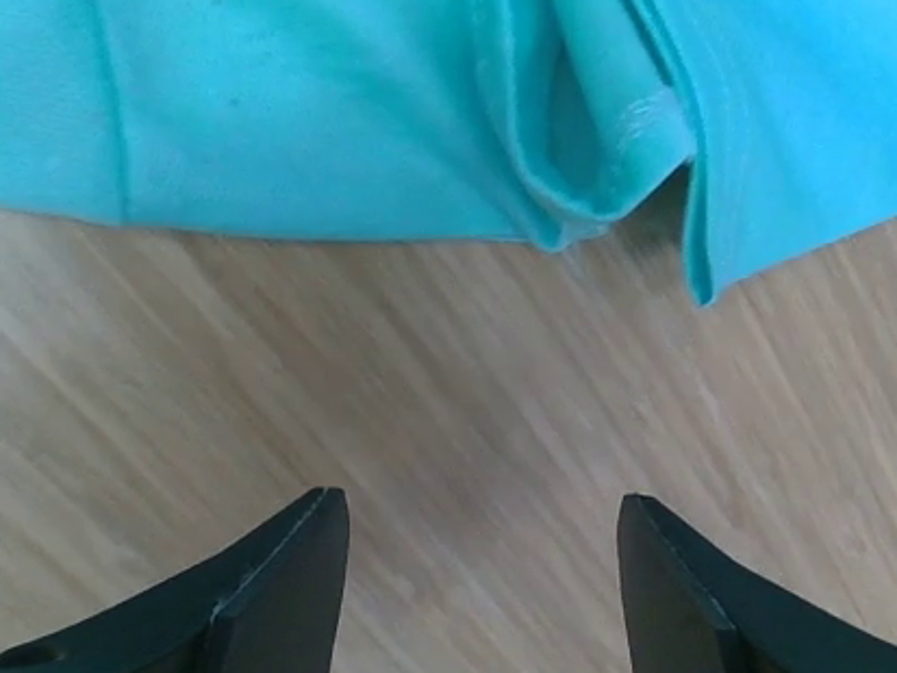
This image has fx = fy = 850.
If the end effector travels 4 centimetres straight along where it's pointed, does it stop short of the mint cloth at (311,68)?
Yes

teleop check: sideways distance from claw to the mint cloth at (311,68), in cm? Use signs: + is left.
3.2

